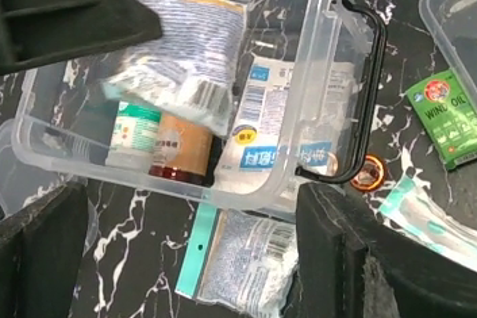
Question: With sorted(objs, key=lambda o: o.x), would the green box at (439,100) appear after or before a detection at the image's centre column?
Answer: After

Question: If the right half of the photo were blacked out, could you still see the green box at (439,100)?
Answer: No

